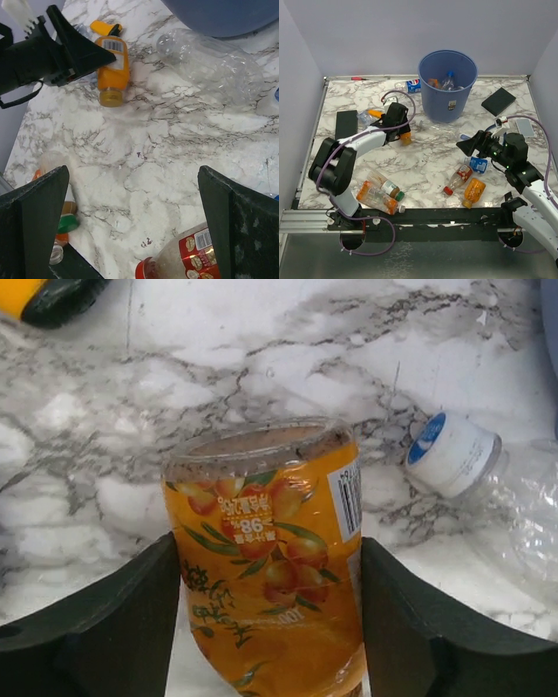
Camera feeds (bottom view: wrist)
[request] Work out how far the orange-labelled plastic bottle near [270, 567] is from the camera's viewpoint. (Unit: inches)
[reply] roughly 4.9 inches
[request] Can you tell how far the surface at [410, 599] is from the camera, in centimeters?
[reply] roughly 9.2 centimeters
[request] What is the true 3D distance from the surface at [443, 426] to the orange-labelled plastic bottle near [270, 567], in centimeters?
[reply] roughly 9.4 centimeters
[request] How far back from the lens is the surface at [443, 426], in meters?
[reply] roughly 0.174 meters
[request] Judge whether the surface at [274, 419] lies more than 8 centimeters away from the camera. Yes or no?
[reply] yes
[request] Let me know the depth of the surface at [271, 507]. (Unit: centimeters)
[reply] roughly 11.9 centimeters
